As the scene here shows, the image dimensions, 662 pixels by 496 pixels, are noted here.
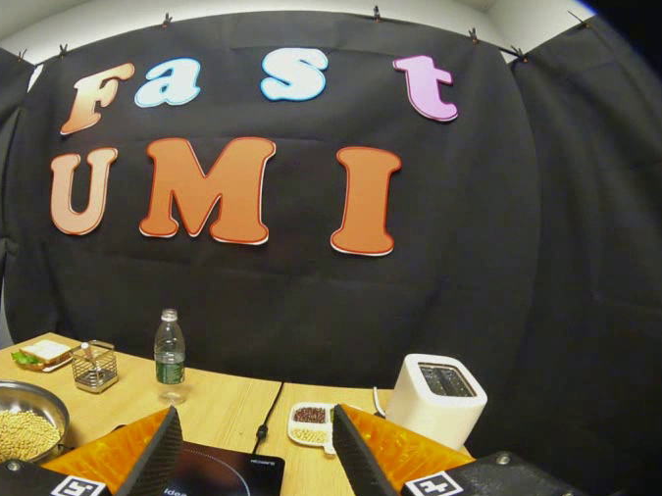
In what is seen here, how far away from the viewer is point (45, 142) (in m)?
0.714

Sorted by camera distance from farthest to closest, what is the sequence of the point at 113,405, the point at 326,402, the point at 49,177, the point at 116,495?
the point at 49,177
the point at 326,402
the point at 113,405
the point at 116,495

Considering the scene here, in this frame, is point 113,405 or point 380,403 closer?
point 113,405

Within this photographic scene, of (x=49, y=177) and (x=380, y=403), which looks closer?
(x=380, y=403)

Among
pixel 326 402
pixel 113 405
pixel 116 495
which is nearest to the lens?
pixel 116 495

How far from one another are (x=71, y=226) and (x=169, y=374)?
2.160ft

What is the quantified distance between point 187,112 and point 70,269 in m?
0.677

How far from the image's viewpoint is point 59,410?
27.1cm

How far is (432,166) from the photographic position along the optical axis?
78.2 cm

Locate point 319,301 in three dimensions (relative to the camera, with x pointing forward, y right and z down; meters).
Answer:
(0.778, -0.027, 0.150)

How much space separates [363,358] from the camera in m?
0.781

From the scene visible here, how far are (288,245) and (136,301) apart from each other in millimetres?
481

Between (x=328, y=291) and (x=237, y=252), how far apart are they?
25.2 cm

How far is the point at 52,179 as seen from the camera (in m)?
0.717

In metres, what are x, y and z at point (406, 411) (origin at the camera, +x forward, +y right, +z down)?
(0.431, 0.136, 0.283)

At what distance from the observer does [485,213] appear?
2.584 ft

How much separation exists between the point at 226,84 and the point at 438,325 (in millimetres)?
945

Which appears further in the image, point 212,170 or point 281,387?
point 212,170

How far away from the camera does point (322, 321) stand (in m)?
0.780

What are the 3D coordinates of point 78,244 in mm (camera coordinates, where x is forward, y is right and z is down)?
(754, -769, -31)

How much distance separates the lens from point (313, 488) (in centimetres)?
32.5

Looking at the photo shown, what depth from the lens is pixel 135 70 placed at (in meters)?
0.742

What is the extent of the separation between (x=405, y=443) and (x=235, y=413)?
1.822 feet
